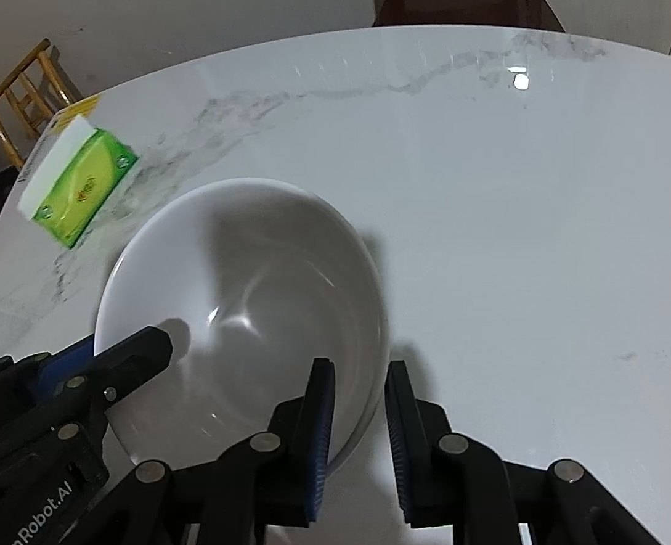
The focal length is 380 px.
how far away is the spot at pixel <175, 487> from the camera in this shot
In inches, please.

Approx. 2.6 inches.

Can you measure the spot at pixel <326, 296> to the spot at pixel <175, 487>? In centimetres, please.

Approx. 10.6 centimetres.

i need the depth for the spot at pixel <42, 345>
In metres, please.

Approx. 0.325 metres.

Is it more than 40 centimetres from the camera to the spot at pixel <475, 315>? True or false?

False.

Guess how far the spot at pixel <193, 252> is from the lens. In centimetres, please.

Approx. 15.7 centimetres.

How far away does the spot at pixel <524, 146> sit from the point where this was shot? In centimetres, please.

Approx. 26.0 centimetres.

